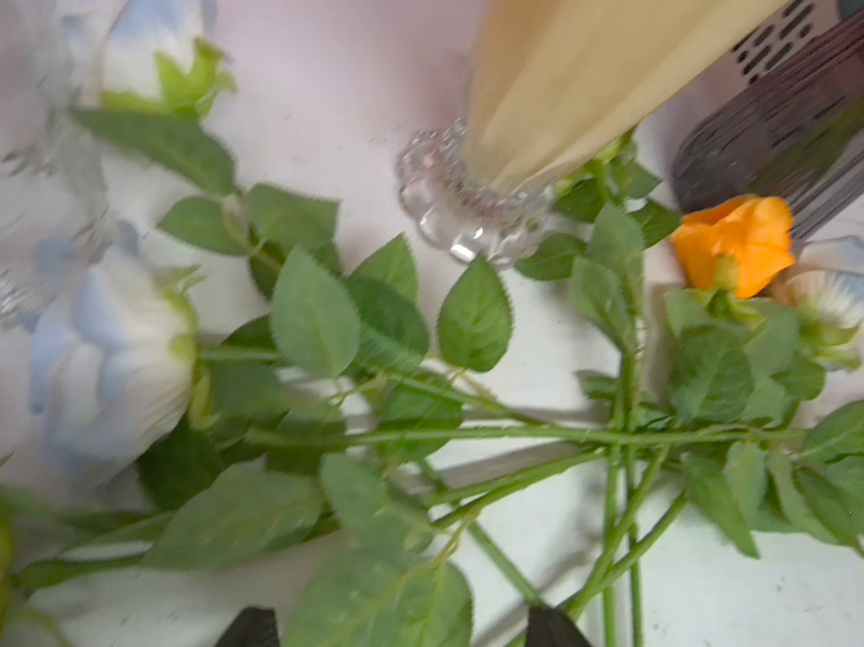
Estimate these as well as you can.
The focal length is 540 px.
If the true camera distance of the orange rose @ x=730, y=240 were mistakenly recorded as the distance of the white rose @ x=114, y=337, would the recorded value for the white rose @ x=114, y=337 be too low or too high?
[A] too low
[B] too high
[B]
To turn away from the white rose @ x=114, y=337, should the wrist camera pan left or right?
[A] left
[B] right
[B]
Is there more horizontal room between the white rose @ x=114, y=337 and the right edge of the photo than between it and the left edge?
[A] no
[B] yes
[B]
To keep a napkin apart from the orange rose @ x=730, y=240, which side of the photo, right or left, should it be placed on?
[A] left
[B] right
[A]
Would pushing the orange rose @ x=730, y=240 toward the gripper mean moving it rightward in the camera's view?
[A] yes
[B] no
[B]
